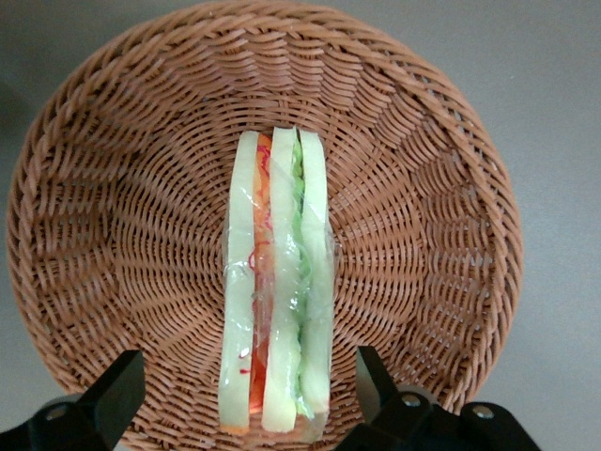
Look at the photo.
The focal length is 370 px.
**Question:** What is the depth value of the basket near (x=442, y=235)?
a: 5.5 centimetres
b: 11.2 centimetres
c: 22.6 centimetres
**Answer:** c

**Question:** Assess if the point at (x=250, y=164) is at a larger distance from the camera than the point at (x=268, y=338).
a: No
b: Yes
**Answer:** b

**Question:** Measure how much further back the point at (x=23, y=403) is relative to the point at (x=280, y=342).
a: 15.0 centimetres
b: 25.8 centimetres
**Answer:** a

**Question:** As seen in the photo, which lies farther from the camera: the point at (x=532, y=349) or the point at (x=84, y=204)?
a: the point at (x=84, y=204)
b: the point at (x=532, y=349)
**Answer:** b

